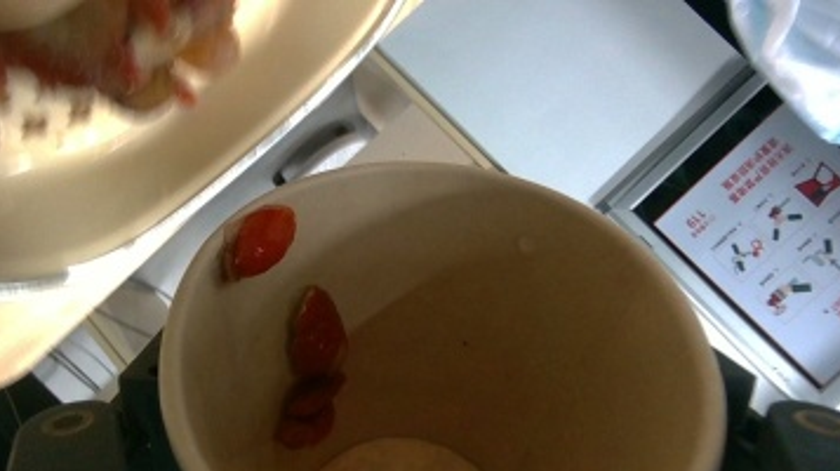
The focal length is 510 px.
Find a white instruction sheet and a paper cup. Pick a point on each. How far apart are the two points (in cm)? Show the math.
White instruction sheet: pixel (780, 253), depth ≈ 132.3 cm
Paper cup: pixel (445, 366), depth ≈ 13.8 cm
Difference in the image plane ≈ 106.3 cm
Depth difference = 132.3 − 13.8 = 118.5 cm
Distance = √(difference in the image plane² + depth difference²) = √(106.3² + 118.5²) = 159.2 cm
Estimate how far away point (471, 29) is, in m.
1.461
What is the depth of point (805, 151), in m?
1.323
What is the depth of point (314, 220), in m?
0.096
